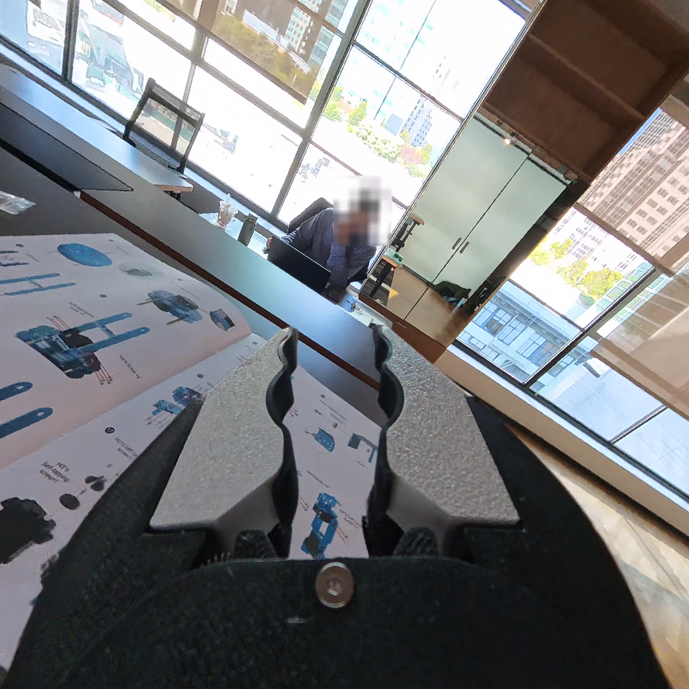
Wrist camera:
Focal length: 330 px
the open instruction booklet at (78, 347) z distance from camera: 23.1 cm
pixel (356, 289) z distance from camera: 303.9 cm
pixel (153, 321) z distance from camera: 28.8 cm
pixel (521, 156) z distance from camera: 249.4 cm
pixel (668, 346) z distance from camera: 310.6 cm
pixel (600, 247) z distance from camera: 303.5 cm
